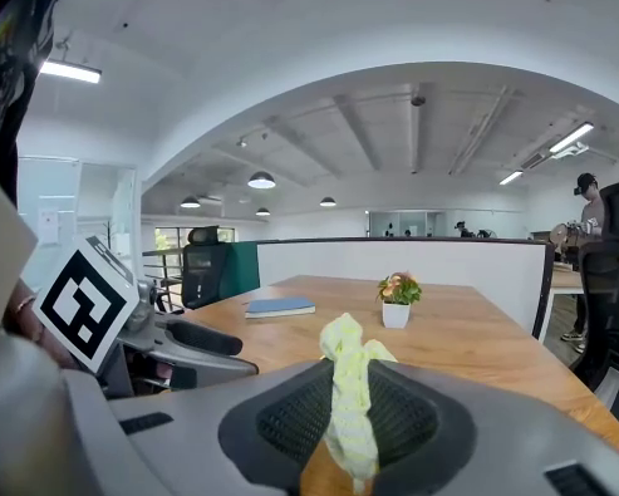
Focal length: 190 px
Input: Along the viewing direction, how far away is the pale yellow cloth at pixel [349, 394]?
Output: 84 mm
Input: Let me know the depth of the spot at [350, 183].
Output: 5846 mm
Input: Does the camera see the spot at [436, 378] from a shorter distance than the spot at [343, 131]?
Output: Yes
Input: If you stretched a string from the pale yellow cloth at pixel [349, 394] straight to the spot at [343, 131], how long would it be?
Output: 4697 mm
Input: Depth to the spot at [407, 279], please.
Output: 414 mm
